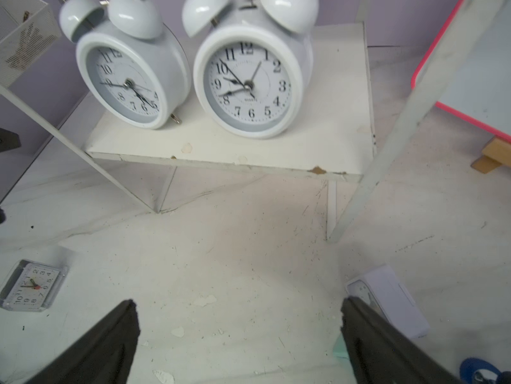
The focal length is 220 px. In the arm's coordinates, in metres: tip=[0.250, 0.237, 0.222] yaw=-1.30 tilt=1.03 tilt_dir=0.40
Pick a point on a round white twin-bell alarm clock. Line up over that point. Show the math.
Round white twin-bell alarm clock: at (130, 53)
Going straight down, the gripper lands at: (273, 324)
Gap right in the image ≈ -0.075 m
Gap up in the image ≈ 0.154 m
Image right, in the arm's axes = (cos(yaw), sin(yaw)) = (cos(-1.30), sin(-1.30)) = (0.267, -0.964)
Image up, in the arm's axes = (-sin(yaw), cos(yaw)) = (0.964, 0.267)
Move = gap right * image right + gap up * image up = -0.075 * (0.267, -0.964) + 0.154 * (0.964, 0.267) = (0.128, 0.113) m
Target = tip + move = (0.250, 0.237) + (0.128, 0.113) = (0.378, 0.350) m
Length of the move = sqrt(0.128^2 + 0.113^2) = 0.171 m
Lined up before moving (within 0.02 m)? 0.171 >= 0.02, so no
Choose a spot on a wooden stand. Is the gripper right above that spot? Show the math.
Wooden stand: at (491, 157)
Going straight down, the gripper lands at: (273, 324)
Gap right in the image ≈ 0.293 m
Gap up in the image ≈ 0.170 m
Image right, in the arm's axes = (cos(yaw), sin(yaw)) = (cos(-1.30), sin(-1.30)) = (0.267, -0.964)
Image up, in the arm's axes = (-sin(yaw), cos(yaw)) = (0.964, 0.267)
Move = gap right * image right + gap up * image up = 0.293 * (0.267, -0.964) + 0.170 * (0.964, 0.267) = (0.242, -0.237) m
Target = tip + move = (0.250, 0.237) + (0.242, -0.237) = (0.492, 0.000) m
Length of the move = sqrt(0.242^2 + (-0.237)^2) = 0.339 m
Lined up (within 0.02 m)? 0.339 >= 0.02, so no
